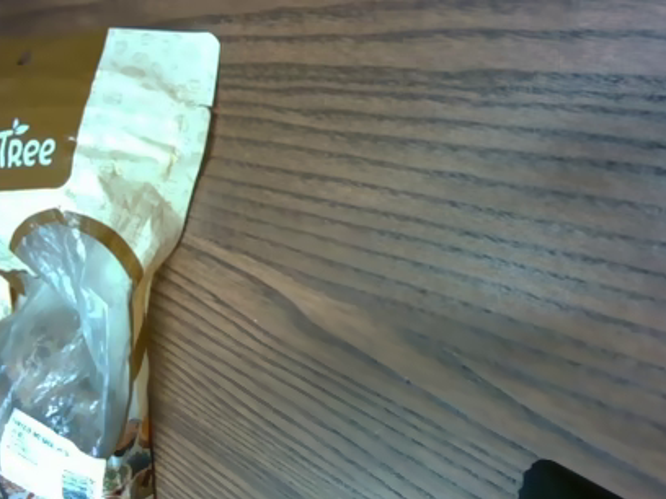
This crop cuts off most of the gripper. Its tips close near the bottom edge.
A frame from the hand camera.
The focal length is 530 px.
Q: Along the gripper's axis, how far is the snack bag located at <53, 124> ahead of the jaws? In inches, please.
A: The approach depth from the fingertips to the snack bag located at <53, 124> is about 5.0 in.
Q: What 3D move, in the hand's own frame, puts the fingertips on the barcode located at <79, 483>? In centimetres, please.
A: Measured from the fingertips in the gripper's frame, the barcode located at <79, 483> lies 7.7 cm to the left, 8.8 cm down and 8.9 cm forward.
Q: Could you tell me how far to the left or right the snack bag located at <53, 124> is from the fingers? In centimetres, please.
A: To line the gripper up with the snack bag located at <53, 124>, it needs to move 7.9 cm to the left.
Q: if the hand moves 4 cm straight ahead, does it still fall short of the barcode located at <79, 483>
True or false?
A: true
